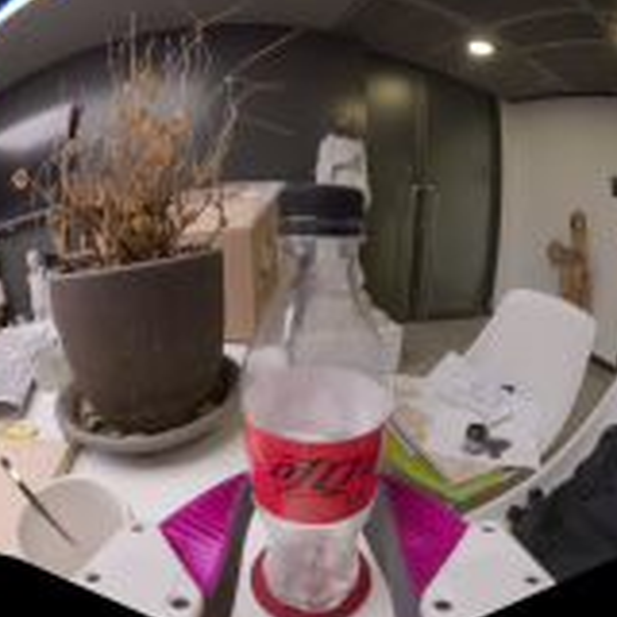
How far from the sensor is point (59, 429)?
333 mm

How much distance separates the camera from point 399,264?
3.04 meters

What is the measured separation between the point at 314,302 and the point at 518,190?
388.9 cm

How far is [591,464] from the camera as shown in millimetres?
388

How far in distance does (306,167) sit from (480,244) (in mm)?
2064

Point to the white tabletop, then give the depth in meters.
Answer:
[175, 468], 0.296 meters

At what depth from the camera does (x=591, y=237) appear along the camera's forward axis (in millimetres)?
2142

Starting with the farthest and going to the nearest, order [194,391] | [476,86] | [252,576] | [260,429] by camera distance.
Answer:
[476,86] → [194,391] → [252,576] → [260,429]

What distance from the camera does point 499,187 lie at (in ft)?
10.20

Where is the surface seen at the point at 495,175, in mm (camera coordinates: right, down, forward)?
(2004, -1522, 3059)

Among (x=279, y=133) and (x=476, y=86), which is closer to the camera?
(x=279, y=133)

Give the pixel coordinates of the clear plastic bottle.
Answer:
[318,422]

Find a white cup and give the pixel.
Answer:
(63, 522)

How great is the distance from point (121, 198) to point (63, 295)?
4.74 inches

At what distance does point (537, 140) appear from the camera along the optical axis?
251.4 centimetres

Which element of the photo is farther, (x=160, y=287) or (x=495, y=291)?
(x=495, y=291)

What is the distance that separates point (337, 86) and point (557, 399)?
254.3 cm

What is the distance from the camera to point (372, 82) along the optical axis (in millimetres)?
2498

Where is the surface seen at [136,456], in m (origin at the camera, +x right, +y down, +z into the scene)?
(-0.190, 0.156, 0.308)

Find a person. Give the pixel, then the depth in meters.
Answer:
(345, 160), 1.934 meters

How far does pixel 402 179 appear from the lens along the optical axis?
2.83 meters
